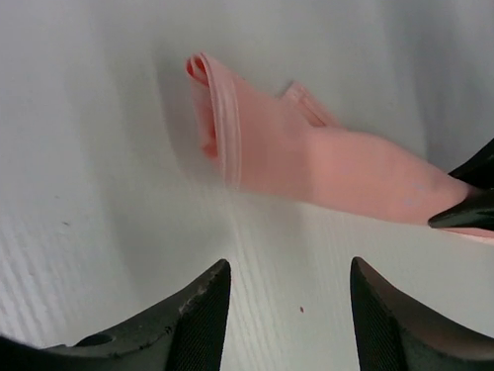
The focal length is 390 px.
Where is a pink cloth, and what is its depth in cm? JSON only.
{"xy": [282, 147], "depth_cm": 18.6}
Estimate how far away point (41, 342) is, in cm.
17.5
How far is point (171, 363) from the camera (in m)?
0.077
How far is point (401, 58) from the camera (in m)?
0.263
